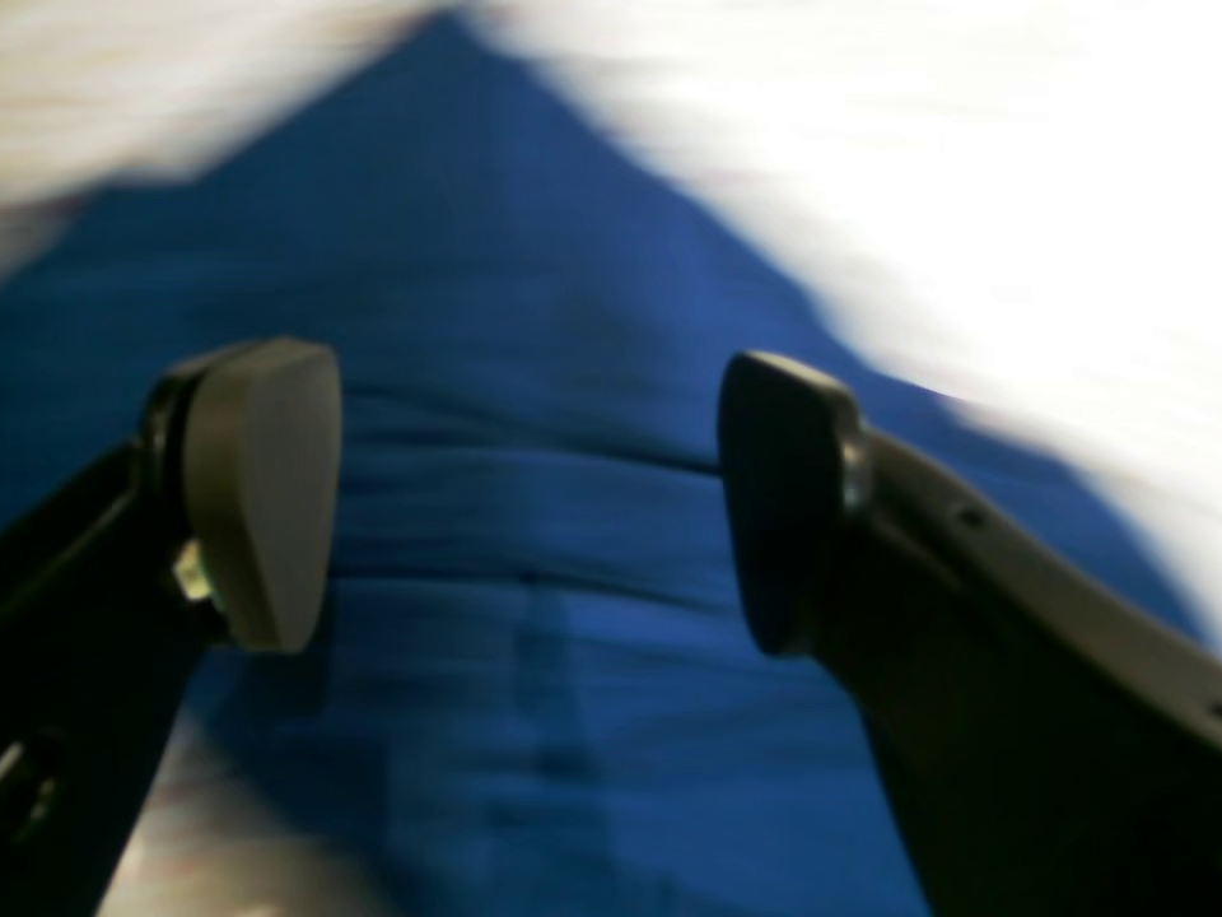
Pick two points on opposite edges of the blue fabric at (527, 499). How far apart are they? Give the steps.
Actual span ≈ 27.2 cm
Opposite edges: (261, 784), (755, 256)
Apparent span = √((755 − 261)² + (784 − 256)²) = 723 px
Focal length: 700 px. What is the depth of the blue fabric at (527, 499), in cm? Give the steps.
Depth = focal length × actual span ÷ apparent span = 700 × 27.2 ÷ 723 = 26.3 cm
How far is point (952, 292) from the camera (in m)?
0.276
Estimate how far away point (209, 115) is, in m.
0.313
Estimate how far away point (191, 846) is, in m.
0.235
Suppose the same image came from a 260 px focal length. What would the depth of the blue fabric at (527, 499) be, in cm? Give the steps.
Depth = focal length × actual span ÷ apparent span = 260 × 27.2 ÷ 723 = 9.8 cm
